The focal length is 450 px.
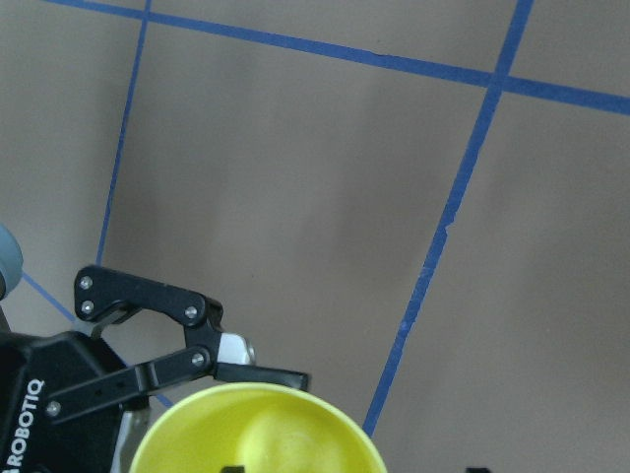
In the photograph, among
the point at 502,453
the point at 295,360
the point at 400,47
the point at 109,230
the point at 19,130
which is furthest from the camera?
the point at 19,130

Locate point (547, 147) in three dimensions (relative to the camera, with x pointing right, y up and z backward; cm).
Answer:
(15.0, 5.6, -29.2)

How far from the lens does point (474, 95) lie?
317 mm

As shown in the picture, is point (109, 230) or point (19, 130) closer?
point (109, 230)

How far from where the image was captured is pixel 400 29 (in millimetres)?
345

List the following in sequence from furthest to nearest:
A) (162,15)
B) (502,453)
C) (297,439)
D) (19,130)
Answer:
(19,130) → (162,15) → (502,453) → (297,439)

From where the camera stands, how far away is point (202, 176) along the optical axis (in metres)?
0.474

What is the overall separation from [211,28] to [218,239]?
0.702 feet

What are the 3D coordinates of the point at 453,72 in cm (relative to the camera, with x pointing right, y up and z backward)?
(9.9, 11.6, -32.4)

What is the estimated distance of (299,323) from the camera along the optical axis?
0.409 m

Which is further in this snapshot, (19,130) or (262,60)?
(19,130)

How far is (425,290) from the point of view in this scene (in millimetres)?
342

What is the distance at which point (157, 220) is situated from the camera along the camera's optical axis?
51.7 cm

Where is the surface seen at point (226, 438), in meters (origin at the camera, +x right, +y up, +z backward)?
(-0.037, -0.084, -0.188)

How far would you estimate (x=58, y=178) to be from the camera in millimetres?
638

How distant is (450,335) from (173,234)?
1.037ft

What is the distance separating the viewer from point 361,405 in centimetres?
37.7

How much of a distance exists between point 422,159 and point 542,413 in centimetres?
19.2

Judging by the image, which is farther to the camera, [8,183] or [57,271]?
[8,183]

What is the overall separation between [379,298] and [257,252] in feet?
0.435

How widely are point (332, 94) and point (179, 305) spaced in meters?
0.253

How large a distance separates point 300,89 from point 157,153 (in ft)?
0.673

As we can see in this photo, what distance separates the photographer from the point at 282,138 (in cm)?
41.3
